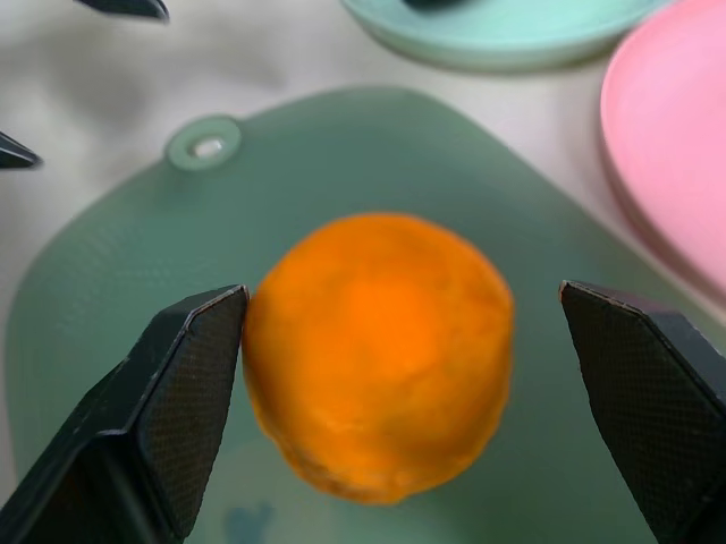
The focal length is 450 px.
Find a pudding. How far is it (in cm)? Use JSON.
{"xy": [379, 350], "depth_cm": 8.2}
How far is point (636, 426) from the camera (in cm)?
7.1
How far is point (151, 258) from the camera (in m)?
0.180
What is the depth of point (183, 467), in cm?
6.6
